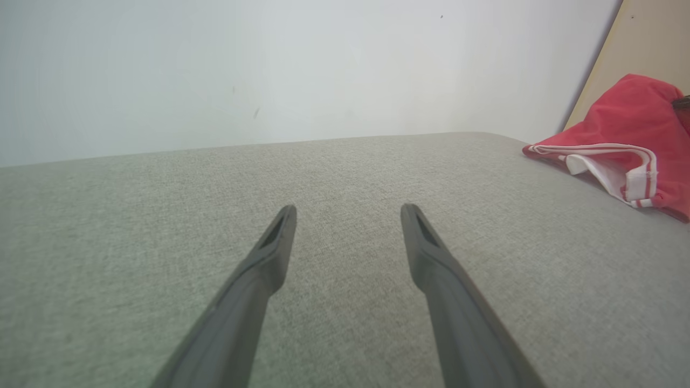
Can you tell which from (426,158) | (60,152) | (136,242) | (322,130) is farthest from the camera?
(322,130)

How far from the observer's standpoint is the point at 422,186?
0.700 ft

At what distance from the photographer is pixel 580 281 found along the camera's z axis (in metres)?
0.14

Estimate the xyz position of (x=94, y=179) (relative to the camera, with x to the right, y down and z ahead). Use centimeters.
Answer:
(-16.1, -1.6, 16.0)

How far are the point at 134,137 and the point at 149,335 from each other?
376mm

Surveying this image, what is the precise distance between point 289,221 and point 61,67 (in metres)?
0.39

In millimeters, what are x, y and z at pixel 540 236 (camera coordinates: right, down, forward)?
(134, 22, 174)

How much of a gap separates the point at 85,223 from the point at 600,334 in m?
0.25

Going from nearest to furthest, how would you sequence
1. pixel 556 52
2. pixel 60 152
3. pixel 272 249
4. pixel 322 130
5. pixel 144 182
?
pixel 272 249 → pixel 144 182 → pixel 60 152 → pixel 322 130 → pixel 556 52

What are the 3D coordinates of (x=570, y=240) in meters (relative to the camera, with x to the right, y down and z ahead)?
(0.157, 0.025, 0.176)

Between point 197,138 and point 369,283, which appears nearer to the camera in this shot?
point 369,283

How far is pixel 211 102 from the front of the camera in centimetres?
38.4

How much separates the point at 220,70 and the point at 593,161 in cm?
49.8

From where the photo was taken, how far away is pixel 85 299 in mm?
91

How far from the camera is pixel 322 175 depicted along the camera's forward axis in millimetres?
205

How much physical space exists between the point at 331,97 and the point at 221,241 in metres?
0.43

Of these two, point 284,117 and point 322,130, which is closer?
point 284,117

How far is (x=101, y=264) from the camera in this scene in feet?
0.34

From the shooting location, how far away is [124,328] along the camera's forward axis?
8.5cm

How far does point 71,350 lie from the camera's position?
0.251 feet

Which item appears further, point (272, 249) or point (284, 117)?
point (284, 117)

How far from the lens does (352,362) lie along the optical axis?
8.9cm

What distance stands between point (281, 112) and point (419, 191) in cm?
33.7
